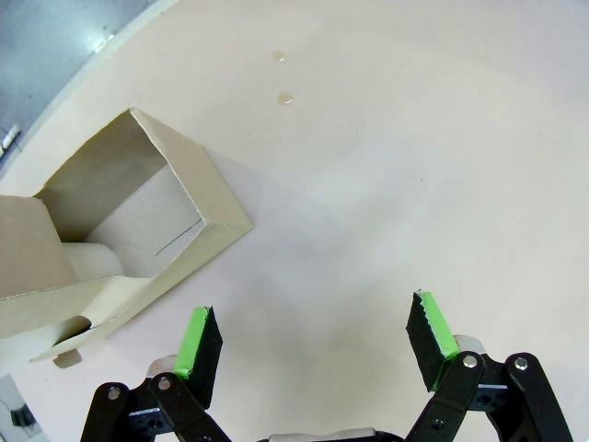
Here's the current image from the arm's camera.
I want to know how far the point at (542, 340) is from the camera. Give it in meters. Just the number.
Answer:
0.210
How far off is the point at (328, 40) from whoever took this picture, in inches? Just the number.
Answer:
9.8
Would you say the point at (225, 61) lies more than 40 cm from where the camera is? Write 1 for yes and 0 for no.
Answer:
0
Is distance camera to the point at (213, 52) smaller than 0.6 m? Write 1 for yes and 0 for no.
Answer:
1
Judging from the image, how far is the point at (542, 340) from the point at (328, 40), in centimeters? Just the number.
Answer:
30.9
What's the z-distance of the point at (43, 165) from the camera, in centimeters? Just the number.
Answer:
28.7
